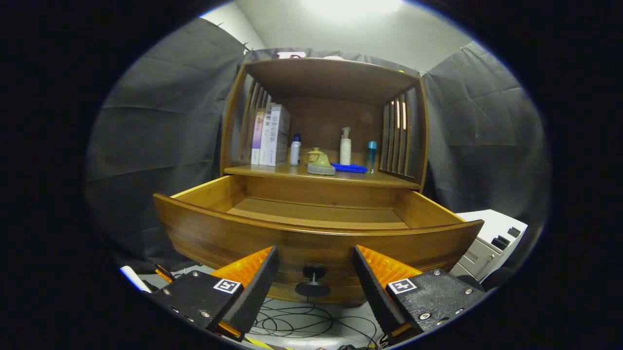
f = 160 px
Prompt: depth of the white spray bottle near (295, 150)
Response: 58.5 centimeters.

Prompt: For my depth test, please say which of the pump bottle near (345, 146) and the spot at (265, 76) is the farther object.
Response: The pump bottle near (345, 146).

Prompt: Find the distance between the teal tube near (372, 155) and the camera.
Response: 61.0 centimeters.

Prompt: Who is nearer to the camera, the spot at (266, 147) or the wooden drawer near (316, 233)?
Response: The wooden drawer near (316, 233).

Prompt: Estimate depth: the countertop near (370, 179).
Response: 41.2 centimeters.

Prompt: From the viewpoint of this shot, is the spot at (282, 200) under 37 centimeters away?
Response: Nope.

